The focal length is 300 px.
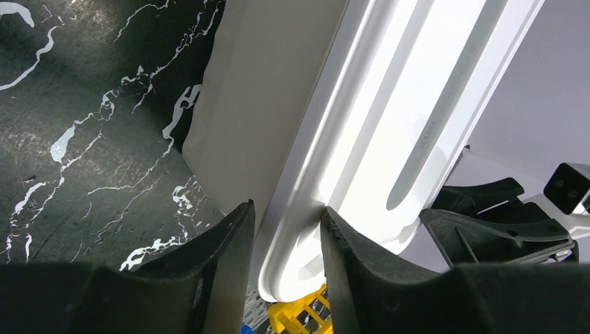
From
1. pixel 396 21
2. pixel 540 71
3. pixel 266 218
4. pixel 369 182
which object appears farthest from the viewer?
pixel 540 71

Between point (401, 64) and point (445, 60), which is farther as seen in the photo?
point (445, 60)

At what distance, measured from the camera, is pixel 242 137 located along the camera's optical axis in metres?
0.181

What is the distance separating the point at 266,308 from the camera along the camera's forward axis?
494 mm

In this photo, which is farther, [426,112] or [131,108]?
[131,108]

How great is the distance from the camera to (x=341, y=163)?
138mm

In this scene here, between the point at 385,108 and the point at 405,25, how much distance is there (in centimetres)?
3.6

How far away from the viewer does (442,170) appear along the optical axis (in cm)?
26.5

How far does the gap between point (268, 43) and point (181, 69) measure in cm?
9.0

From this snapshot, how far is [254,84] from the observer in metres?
0.176

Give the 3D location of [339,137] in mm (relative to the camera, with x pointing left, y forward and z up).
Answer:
(-22, 130, 14)

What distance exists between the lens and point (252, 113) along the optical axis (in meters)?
0.175

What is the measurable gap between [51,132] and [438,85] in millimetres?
237

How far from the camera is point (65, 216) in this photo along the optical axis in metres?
0.216

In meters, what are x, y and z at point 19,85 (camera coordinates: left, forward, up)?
(0.152, 0.167, 0.048)

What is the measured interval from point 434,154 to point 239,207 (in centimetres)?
16.5

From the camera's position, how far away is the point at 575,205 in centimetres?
28.6
